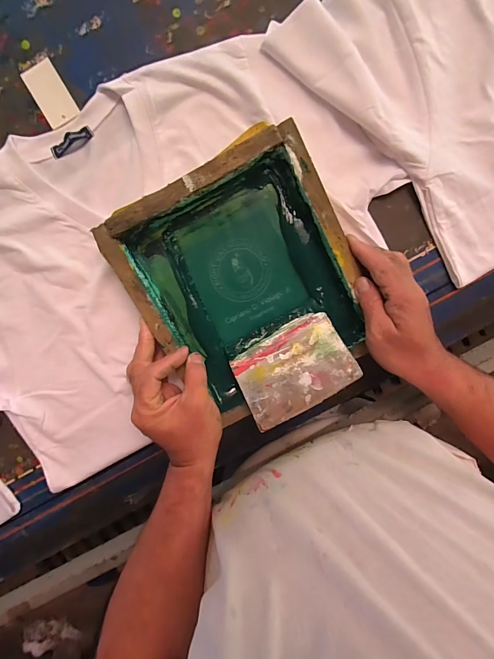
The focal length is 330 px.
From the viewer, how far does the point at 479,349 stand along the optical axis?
1.401ft

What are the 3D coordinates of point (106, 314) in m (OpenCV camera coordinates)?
(-0.176, -0.019, 0.413)

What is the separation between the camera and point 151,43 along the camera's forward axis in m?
0.376

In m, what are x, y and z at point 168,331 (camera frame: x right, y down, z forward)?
(-0.089, 0.002, 0.376)

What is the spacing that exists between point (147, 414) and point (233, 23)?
17.45 inches

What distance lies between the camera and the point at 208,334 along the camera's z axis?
411 millimetres

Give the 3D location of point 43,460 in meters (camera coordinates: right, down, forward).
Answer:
(-0.266, 0.170, 0.431)

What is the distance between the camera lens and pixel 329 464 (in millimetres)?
331

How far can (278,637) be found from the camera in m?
0.214

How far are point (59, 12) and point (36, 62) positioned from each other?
0.061 meters

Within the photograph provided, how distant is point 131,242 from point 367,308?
27.7cm

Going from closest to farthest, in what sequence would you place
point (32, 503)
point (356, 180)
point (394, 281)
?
point (394, 281) < point (356, 180) < point (32, 503)

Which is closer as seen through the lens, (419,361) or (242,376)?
(419,361)

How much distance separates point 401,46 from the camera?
1.177 ft

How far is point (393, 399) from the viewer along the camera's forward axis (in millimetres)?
419

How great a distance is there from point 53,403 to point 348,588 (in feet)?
1.269

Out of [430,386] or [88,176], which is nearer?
[430,386]

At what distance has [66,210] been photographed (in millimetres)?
392

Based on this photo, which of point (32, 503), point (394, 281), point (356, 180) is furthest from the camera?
point (32, 503)

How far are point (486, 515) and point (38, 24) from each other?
25.12 inches

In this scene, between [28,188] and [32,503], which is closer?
[28,188]

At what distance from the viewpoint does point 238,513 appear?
344 mm

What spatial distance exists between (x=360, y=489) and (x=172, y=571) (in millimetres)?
208
